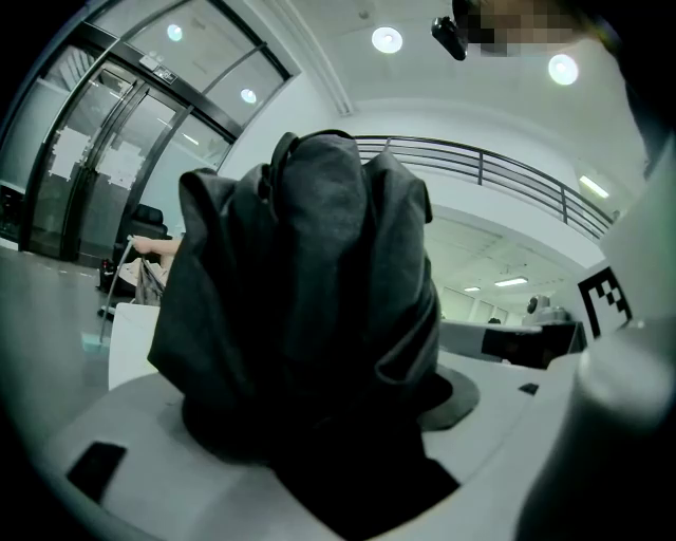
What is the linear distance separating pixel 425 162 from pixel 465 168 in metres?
0.60

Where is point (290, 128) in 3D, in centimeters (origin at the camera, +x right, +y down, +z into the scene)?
(-86.7, -266.4, 235.1)

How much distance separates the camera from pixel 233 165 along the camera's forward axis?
190.7 centimetres

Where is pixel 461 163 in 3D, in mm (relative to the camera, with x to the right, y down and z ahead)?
(1800, -1556, 1715)

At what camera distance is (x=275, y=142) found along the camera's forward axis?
2.25 m

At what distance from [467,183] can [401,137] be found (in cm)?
134.2

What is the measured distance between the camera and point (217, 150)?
1764mm

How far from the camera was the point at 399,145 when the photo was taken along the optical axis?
214.2 cm

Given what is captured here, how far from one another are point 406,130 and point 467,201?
177.3 cm

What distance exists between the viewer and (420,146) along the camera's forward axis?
1.99 m

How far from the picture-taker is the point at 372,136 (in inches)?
92.53

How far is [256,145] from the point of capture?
2029mm

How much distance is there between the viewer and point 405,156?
2.08 metres

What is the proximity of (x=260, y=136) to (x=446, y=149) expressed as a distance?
2956 mm

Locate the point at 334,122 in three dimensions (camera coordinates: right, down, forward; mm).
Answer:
(-69, -3544, 3005)

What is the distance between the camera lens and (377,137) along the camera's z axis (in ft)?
7.62
